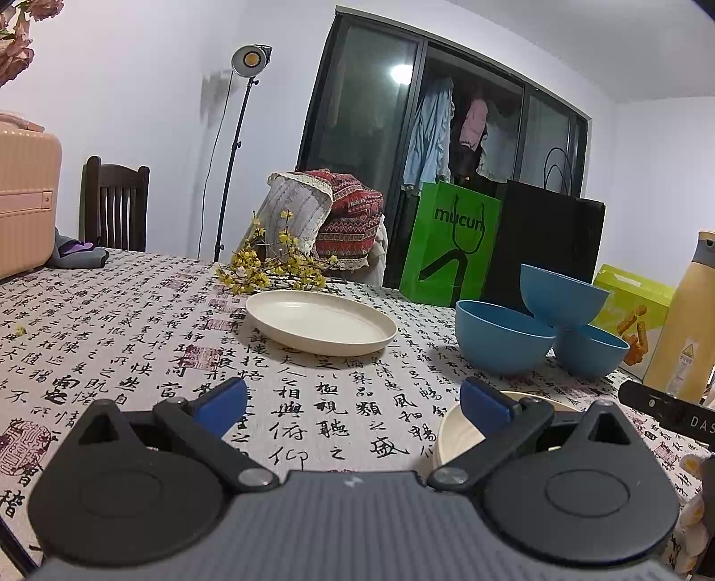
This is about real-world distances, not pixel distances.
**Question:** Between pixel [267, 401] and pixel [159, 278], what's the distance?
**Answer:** 40.3 cm

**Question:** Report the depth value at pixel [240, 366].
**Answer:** 31.1 cm

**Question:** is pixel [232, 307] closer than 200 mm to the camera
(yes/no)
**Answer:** no

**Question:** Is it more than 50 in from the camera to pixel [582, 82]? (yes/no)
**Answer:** yes

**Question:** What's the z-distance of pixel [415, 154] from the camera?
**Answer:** 274.3 cm

